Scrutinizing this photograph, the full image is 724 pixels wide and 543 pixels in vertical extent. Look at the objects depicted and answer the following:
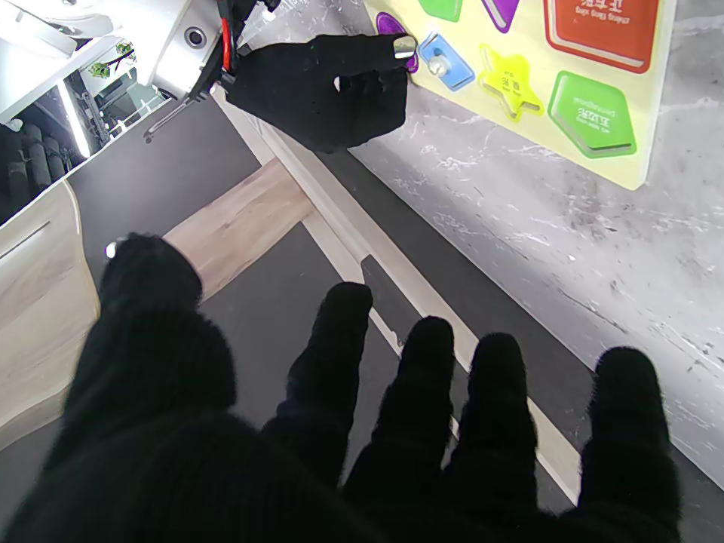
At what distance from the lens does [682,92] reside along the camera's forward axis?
15.5 cm

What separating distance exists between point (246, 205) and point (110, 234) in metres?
0.336

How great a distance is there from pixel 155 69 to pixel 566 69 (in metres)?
0.245

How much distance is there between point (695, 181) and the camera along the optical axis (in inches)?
7.10

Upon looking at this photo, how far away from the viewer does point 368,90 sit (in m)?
0.320

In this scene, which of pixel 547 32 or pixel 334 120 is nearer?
pixel 547 32

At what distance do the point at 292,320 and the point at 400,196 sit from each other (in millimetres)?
261

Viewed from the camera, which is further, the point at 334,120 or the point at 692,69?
the point at 334,120

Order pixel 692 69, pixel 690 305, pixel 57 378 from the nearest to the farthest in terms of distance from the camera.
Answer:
pixel 692 69
pixel 690 305
pixel 57 378

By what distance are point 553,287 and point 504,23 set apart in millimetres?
268

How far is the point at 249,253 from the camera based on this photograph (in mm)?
741

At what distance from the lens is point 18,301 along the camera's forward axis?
79.9 centimetres

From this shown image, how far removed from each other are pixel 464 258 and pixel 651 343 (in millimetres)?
291

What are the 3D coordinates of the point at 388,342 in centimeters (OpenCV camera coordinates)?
(3.7, 10.0, 58.4)

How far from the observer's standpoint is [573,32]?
17.3 centimetres

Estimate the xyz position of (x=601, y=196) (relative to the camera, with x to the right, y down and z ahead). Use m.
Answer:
(0.140, -0.044, 0.243)

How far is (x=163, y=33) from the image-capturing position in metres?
0.249

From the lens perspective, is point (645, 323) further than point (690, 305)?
Yes

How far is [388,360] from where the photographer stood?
0.574 metres

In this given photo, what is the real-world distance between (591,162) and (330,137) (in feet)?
0.599

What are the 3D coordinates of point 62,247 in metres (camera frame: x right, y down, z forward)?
(-0.631, -0.050, 0.841)

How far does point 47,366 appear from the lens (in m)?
0.692

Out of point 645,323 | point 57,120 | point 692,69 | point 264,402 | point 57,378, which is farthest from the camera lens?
point 57,120
